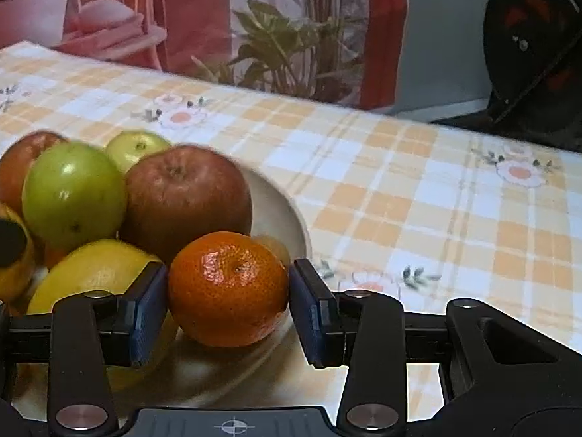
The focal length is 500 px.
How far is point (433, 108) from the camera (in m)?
1.436
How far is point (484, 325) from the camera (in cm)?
8.0
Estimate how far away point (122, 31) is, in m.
0.737
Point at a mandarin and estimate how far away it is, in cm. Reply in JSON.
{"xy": [229, 286], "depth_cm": 13.0}
